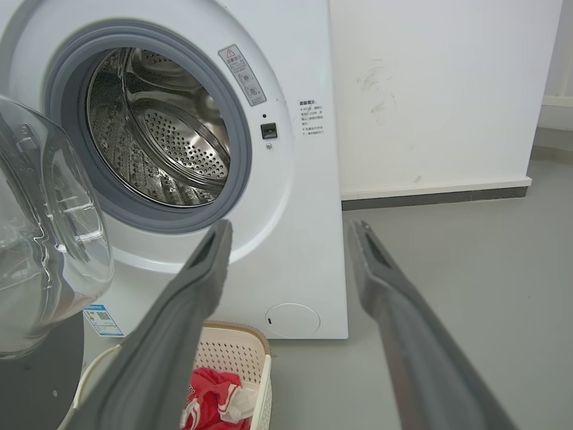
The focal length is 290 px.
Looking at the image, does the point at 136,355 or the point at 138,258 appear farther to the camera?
the point at 138,258

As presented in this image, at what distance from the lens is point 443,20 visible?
31.62 inches

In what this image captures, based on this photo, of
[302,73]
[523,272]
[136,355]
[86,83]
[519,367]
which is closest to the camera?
[136,355]

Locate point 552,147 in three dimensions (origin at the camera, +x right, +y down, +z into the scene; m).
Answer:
(1.171, -0.299, 1.266)

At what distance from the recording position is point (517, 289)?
0.710 meters

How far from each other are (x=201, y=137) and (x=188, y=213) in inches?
13.66

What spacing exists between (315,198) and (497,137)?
2.741 ft

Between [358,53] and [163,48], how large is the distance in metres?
0.660

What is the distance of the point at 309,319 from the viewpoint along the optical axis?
611 millimetres

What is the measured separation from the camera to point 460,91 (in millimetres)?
891

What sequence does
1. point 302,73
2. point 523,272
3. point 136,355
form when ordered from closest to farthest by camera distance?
point 136,355 < point 302,73 < point 523,272

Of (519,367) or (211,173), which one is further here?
(211,173)

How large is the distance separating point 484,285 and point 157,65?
0.999m

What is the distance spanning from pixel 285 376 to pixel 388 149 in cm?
76.6

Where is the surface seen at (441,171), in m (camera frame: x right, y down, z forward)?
(0.539, -0.153, 1.023)

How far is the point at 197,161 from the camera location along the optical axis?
870 millimetres

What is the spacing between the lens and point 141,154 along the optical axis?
0.796 meters

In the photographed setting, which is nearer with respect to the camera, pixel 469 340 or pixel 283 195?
pixel 283 195

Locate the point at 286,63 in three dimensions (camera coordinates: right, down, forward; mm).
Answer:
(-1, -192, 370)

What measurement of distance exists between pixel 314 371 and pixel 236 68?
1.906ft

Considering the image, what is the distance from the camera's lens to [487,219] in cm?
96.1

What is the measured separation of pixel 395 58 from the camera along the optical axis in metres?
0.864

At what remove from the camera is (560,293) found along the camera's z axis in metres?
0.679
